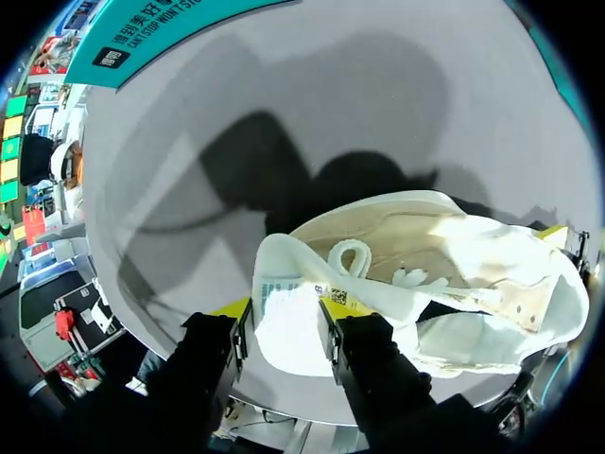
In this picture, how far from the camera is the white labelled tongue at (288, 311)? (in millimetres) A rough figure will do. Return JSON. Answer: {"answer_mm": 114}
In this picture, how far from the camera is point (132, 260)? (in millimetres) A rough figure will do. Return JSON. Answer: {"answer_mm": 262}
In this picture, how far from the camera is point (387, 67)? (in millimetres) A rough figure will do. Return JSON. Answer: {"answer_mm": 110}
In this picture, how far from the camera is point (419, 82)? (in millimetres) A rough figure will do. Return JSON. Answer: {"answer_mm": 105}
